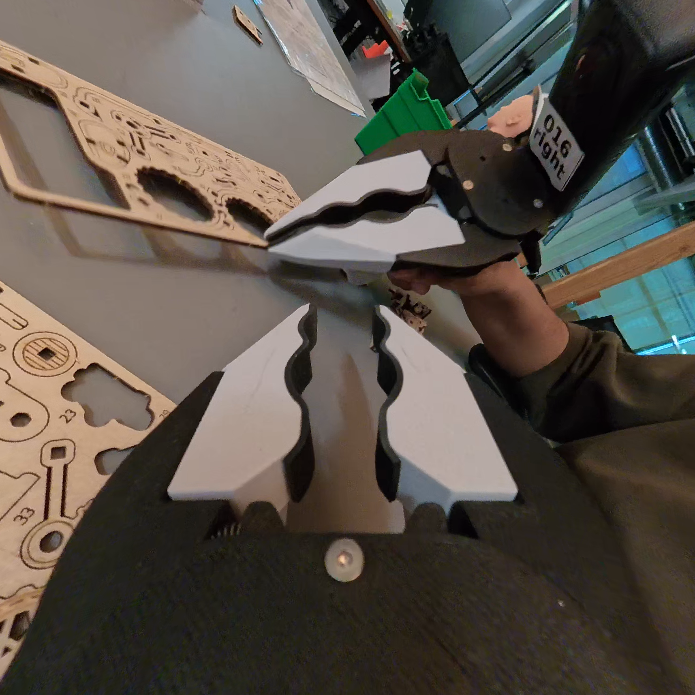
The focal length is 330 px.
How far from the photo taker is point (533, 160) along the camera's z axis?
0.188 metres

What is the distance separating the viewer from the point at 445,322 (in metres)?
0.434

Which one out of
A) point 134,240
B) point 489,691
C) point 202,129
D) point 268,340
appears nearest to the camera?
point 489,691

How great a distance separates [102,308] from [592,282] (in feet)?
9.637

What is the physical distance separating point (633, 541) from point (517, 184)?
0.252m

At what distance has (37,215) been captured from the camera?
11.2 centimetres

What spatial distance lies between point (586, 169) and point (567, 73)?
42 millimetres

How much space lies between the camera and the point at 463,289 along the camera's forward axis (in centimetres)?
26.6

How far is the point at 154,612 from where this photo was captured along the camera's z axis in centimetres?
4.6

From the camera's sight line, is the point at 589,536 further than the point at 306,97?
No

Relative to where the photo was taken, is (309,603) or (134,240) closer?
(309,603)

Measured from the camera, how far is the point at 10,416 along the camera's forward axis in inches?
3.44

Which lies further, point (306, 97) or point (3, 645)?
point (306, 97)

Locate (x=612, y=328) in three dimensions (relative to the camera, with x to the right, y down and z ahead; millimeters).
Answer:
(1740, -130, 2125)

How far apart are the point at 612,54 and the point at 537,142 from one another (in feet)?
0.205

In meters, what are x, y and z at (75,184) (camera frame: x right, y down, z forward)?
(-0.106, -0.064, 0.126)

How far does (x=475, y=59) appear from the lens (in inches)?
190.07

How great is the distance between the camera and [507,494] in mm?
64

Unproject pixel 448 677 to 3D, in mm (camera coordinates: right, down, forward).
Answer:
(12, 40, 41)

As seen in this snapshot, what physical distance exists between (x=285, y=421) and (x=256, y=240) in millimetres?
121

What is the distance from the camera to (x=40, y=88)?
0.416ft

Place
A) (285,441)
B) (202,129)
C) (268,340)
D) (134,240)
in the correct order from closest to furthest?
1. (285,441)
2. (268,340)
3. (134,240)
4. (202,129)

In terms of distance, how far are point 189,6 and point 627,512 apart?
0.500 m
